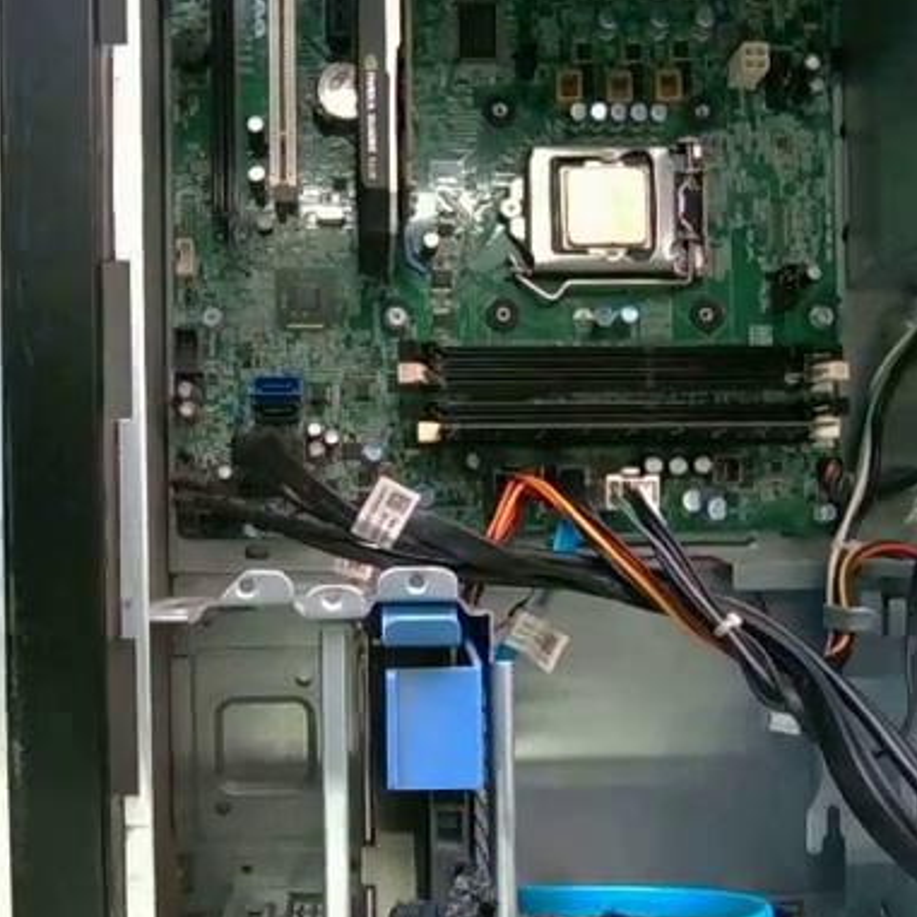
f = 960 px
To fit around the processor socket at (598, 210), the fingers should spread 4.8cm.
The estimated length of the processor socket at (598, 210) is 7.4cm.
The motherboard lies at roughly 34.7cm from the camera.
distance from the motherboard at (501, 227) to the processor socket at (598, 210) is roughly 3.5cm
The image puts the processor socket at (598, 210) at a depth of 34.4cm.
